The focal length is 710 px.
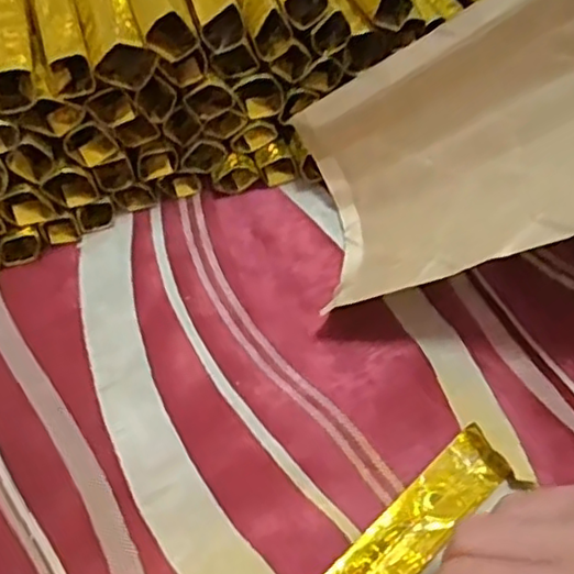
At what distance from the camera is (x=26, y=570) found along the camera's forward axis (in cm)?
26.3

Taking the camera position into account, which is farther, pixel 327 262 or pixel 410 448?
pixel 327 262

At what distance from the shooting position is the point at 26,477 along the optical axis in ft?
0.944

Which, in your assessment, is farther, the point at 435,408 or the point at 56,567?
the point at 435,408

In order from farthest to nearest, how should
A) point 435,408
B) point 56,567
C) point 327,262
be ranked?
point 327,262 → point 435,408 → point 56,567

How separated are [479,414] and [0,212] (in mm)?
234

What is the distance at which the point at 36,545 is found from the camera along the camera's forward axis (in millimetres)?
269

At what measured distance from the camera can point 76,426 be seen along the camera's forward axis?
0.980ft

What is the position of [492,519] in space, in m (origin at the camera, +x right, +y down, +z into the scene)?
(0.067, 0.076, 0.221)

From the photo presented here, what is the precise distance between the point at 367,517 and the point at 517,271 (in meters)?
0.142

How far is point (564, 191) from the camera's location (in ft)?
0.952

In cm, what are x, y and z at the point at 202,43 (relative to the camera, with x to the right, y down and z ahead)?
(-3.6, -10.4, 32.6)

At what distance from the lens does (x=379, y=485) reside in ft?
0.900

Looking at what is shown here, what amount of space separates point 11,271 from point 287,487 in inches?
7.09

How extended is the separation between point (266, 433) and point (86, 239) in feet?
0.483

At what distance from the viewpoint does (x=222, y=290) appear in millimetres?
340

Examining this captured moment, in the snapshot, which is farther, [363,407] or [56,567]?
[363,407]

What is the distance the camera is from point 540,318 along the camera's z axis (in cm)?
32.0

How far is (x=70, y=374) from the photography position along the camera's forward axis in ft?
1.035

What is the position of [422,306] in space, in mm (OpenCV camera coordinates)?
(63, 10, 326)

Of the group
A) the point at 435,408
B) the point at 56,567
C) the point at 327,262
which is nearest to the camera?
the point at 56,567

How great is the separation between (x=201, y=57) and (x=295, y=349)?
5.36 inches

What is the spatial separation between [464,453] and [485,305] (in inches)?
3.17
